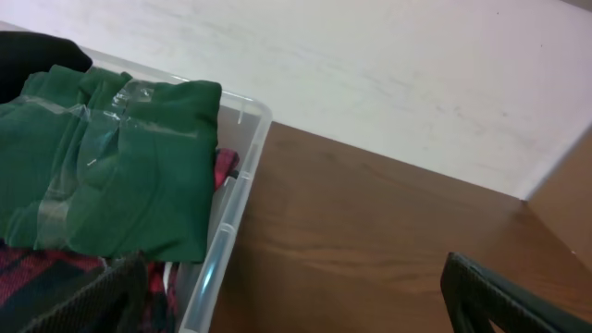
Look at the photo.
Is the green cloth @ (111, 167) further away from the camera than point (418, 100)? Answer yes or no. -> No.
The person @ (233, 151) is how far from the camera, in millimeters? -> Not visible.
